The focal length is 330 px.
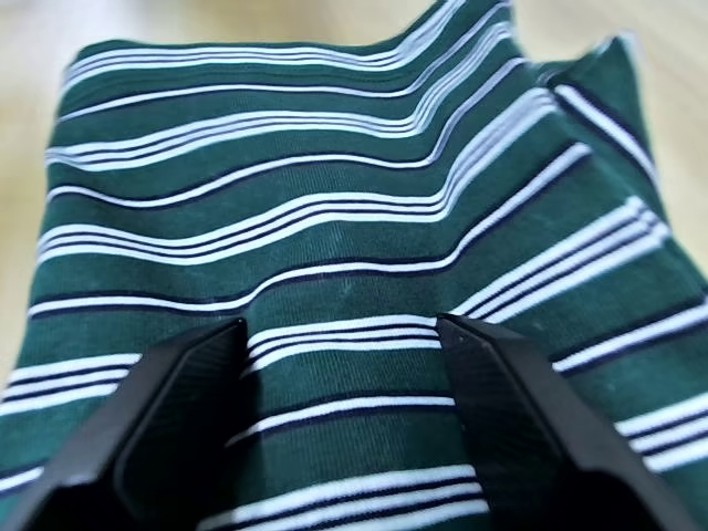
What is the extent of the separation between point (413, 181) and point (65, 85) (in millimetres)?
151

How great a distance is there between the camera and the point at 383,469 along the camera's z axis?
8.0cm

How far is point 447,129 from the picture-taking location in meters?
0.14

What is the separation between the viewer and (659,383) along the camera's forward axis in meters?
0.08

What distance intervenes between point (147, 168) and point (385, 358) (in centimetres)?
11.6

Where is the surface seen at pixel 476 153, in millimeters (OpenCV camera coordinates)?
(46, -50, 124)

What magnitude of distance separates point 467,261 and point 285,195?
2.65 inches

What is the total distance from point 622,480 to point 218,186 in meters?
0.13

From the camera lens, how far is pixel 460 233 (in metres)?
0.12

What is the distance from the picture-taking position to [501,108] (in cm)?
12.2

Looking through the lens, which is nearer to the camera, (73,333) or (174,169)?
(73,333)

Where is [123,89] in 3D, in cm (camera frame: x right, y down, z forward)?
(-9.5, -8.3, 14.0)

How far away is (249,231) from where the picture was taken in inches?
4.54

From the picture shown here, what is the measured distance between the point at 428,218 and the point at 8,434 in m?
0.14

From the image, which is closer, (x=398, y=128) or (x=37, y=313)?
(x=37, y=313)

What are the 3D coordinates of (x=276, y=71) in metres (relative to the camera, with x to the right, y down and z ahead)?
(-0.035, -0.099, 0.155)

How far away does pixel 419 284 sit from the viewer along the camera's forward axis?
0.10m

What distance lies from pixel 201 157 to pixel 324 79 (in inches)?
2.78

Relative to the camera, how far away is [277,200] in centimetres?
12.0

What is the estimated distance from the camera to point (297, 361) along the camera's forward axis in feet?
0.29

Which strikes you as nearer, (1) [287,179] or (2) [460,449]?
(2) [460,449]
